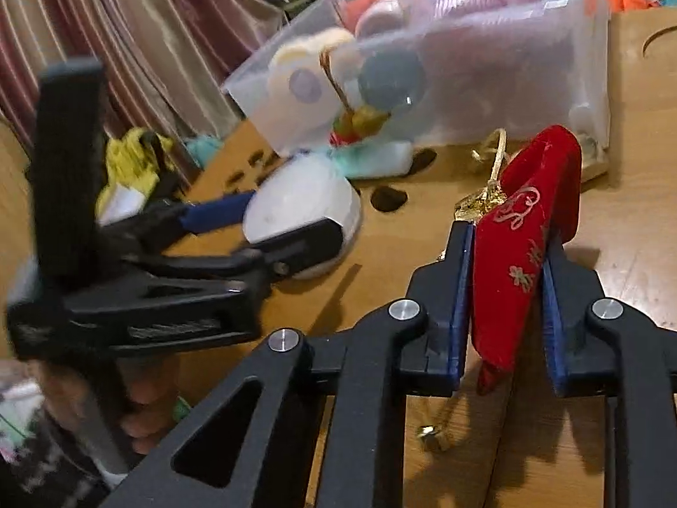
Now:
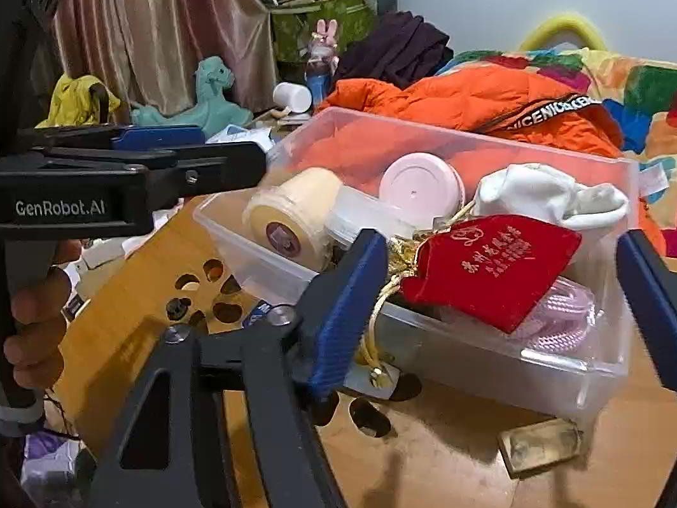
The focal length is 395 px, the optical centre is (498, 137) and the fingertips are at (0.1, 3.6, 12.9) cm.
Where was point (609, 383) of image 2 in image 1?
[567, 16]
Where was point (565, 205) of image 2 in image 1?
out of view
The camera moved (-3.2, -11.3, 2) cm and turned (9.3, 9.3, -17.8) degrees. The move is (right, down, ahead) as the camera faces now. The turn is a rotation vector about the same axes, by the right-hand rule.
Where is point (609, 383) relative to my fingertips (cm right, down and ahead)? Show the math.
In image 1: (567, 16)
Lens distortion: too large to triangulate
Depth by eye ≈ 13.3 cm
Right of the camera ≈ 4.5 cm
Down from the camera ≈ 10.0 cm
From the fingertips = (right, down, depth) − fingertips = (4.5, 10.0, 13.3) − (0.1, 3.6, 12.9) = (4.4, 6.4, 0.4) cm
Between the fingers? no
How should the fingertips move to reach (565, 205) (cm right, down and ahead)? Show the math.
In image 1: out of view, so can't triangulate
Depth by eye ≈ 20.0 cm
Right of the camera = (x − centre x) × depth ÷ focal length = (565 − 498) × 20.0 ÷ 395 = 3.4 cm
Down from the camera = (y − centre y) × depth ÷ focal length = (205 − 137) × 20.0 ÷ 395 = 3.4 cm
From the fingertips = (right, down, depth) − fingertips = (3.4, 3.4, 20.0) − (0.1, 3.6, 12.9) = (3.3, -0.2, 7.1) cm
Between the fingers? no
